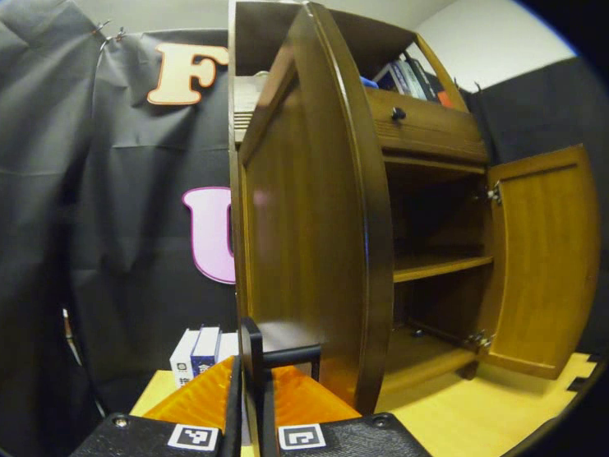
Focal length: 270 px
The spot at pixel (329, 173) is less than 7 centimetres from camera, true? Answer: nope
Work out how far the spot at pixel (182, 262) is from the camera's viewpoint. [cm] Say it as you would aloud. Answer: sixty-three centimetres
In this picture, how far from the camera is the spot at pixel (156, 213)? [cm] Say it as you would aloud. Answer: sixty-one centimetres
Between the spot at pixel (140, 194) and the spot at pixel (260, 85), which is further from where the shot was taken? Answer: the spot at pixel (140, 194)
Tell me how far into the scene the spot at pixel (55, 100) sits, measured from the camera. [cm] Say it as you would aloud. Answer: thirty-three centimetres
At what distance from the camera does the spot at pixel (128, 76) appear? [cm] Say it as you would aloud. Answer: fifty-six centimetres
